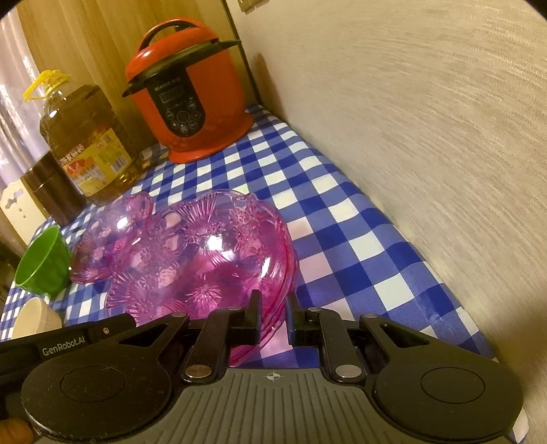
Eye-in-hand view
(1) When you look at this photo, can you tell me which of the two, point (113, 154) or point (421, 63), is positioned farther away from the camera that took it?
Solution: Point (113, 154) is deeper.
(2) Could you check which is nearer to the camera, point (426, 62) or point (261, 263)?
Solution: Point (426, 62), by the look of it.
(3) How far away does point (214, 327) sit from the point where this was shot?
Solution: I'd say 8.1 centimetres.
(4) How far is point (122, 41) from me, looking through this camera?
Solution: It's about 39.7 centimetres away.
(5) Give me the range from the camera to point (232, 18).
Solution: That's 44.8 centimetres.
